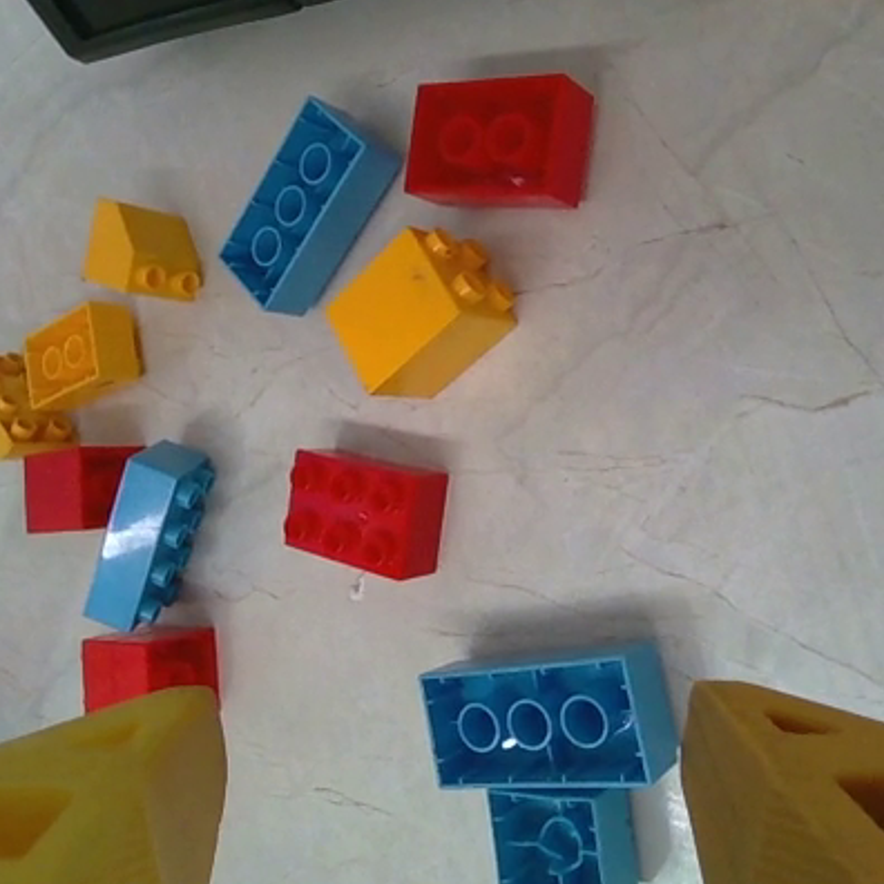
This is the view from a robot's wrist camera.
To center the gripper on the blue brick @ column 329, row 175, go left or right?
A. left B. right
A
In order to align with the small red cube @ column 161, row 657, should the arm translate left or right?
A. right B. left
B
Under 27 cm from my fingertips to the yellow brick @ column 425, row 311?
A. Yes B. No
A
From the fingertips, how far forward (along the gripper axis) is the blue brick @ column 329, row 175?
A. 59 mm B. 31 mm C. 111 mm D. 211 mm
D
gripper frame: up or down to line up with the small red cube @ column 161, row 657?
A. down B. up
A
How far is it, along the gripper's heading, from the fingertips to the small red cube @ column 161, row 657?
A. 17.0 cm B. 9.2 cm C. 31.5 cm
A
